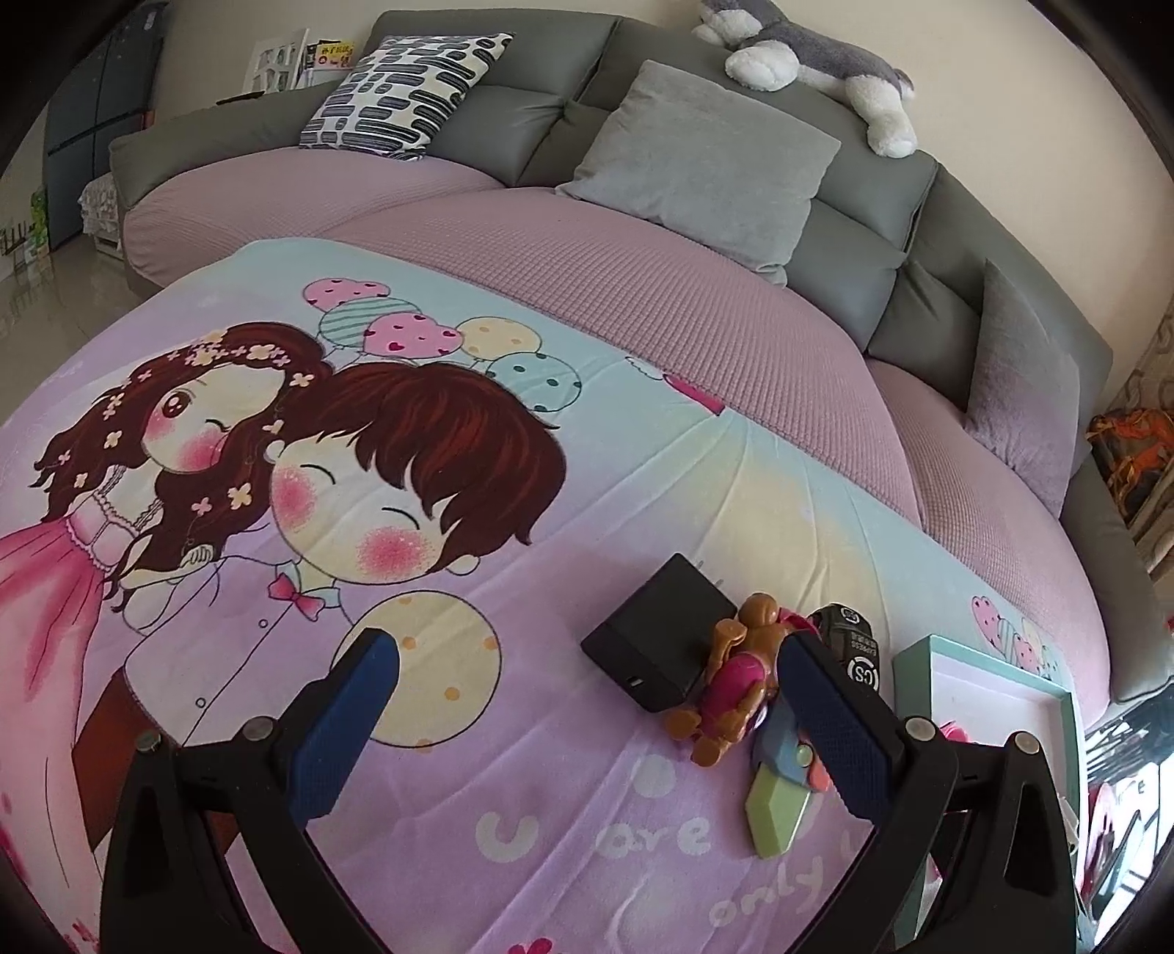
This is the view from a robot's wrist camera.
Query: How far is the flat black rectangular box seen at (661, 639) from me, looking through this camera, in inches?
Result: roughly 6.1 in
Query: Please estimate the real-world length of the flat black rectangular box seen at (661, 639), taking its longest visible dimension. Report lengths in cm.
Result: roughly 5.6 cm
